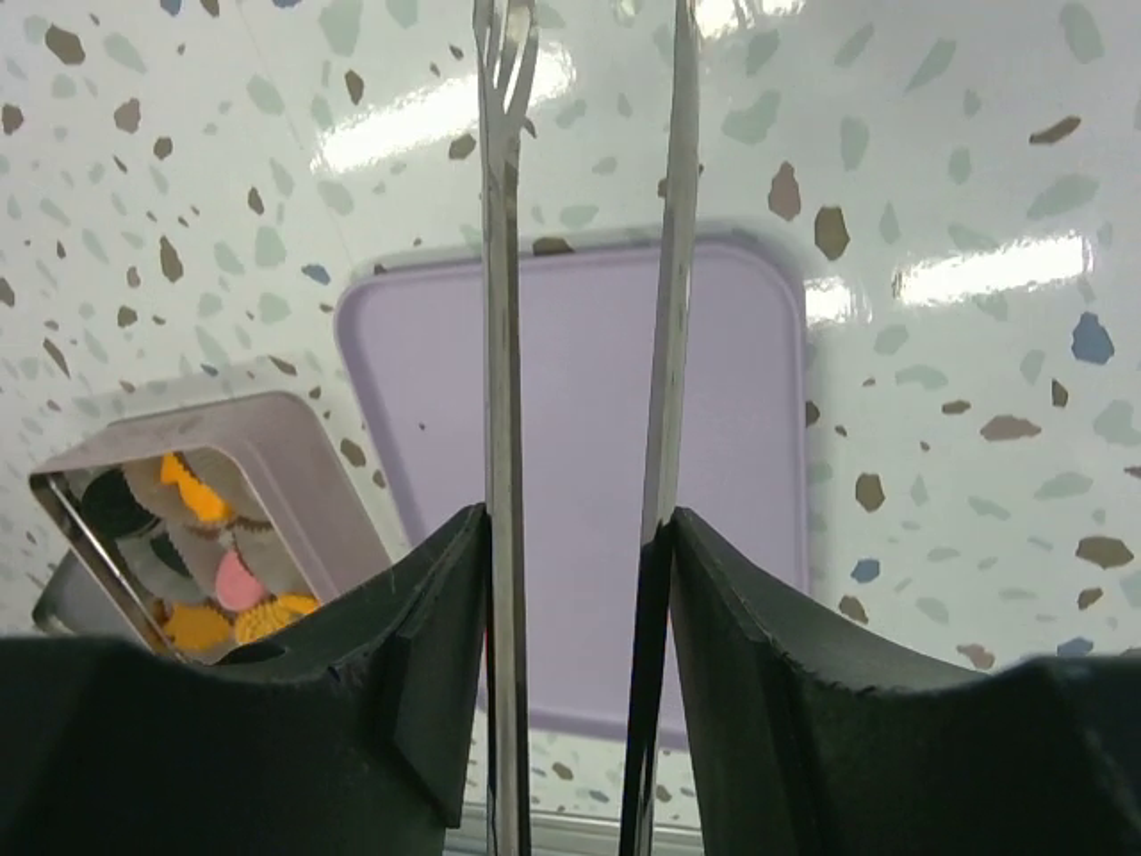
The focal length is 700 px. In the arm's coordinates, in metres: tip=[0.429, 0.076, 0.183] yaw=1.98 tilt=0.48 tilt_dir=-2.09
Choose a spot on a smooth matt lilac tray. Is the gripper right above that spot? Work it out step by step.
Smooth matt lilac tray: pixel (410, 325)
Where the gripper would land: (704, 296)
Gap right in the image ≈ -0.140 m
Gap up in the image ≈ -0.027 m
Image right, in the arm's axes = (cos(yaw), sin(yaw)) = (cos(1.98), sin(1.98)) = (-0.398, 0.917)
Image up, in the arm's axes = (-sin(yaw), cos(yaw)) = (-0.917, -0.398)
Move = gap right × image right + gap up × image up = -0.140 × (-0.398, 0.917) + (-0.027) × (-0.917, -0.398) = (0.080, -0.118) m
New position = tip + move = (0.429, 0.076) + (0.080, -0.118) = (0.509, -0.042) m
Distance to move = √(0.080² + (-0.118)²) = 0.143 m
Lined up (within 0.02 m)? 0.143 ≥ 0.02, so no
